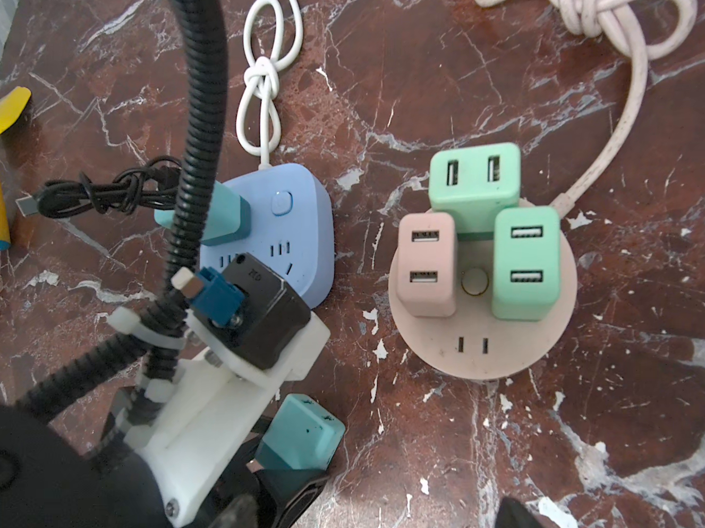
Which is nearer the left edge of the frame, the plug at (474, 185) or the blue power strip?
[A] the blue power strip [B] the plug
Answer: A
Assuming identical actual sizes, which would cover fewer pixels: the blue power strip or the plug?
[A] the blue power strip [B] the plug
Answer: A
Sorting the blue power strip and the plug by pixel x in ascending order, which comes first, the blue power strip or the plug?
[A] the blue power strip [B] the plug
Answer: A
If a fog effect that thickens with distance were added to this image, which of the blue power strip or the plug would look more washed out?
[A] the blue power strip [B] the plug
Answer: A
